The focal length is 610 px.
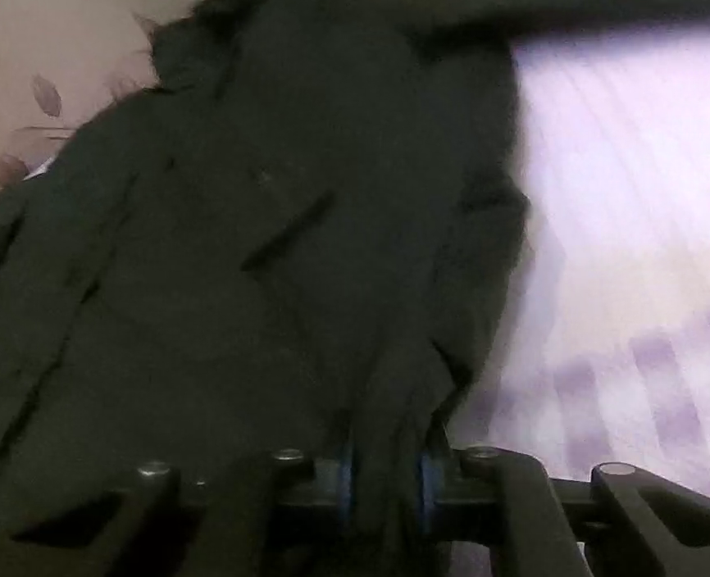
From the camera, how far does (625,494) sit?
3.09 inches

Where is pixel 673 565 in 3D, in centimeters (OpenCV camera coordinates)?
(3.6, 3.2, 5.7)

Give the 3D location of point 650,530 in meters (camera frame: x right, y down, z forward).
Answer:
(0.037, 0.031, 0.067)

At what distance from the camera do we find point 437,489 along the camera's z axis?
0.096 m

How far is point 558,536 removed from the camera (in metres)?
0.069

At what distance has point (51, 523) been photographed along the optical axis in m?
0.073

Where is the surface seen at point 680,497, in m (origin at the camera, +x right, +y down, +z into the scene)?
(0.047, 0.030, 0.076)

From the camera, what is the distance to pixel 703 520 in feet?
0.230

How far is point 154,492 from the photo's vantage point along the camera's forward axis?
3.18 inches

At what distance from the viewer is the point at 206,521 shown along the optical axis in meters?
0.075

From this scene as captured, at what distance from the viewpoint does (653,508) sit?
0.077 metres

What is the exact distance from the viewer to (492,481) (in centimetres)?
9.4
